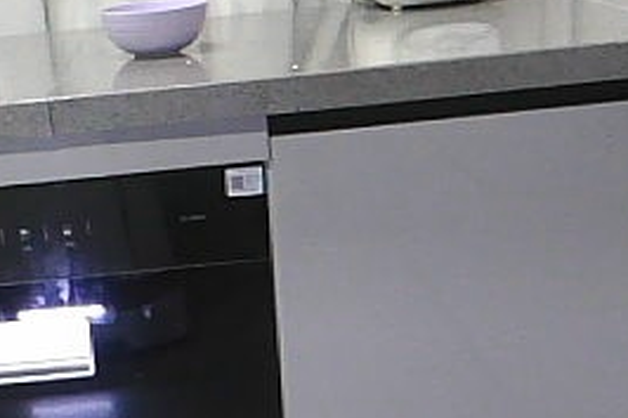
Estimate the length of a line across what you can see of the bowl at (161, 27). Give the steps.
Real size ≈ 11.2 cm
Endpoints: (105, 27), (199, 27)
Size in pixels = 199 - 105 = 94 px
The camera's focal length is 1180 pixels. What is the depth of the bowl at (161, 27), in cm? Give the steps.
Depth = focal length · real size / size in pixels = 1180 · 11.2 / 94 = 140.6 cm
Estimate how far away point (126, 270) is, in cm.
130.6
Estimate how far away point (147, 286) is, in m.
1.315
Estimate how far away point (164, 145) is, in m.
1.251
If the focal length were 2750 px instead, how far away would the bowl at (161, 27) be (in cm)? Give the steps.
Depth = focal length · real size / size in pixels = 2750 · 11.2 / 94 = 327.7 cm
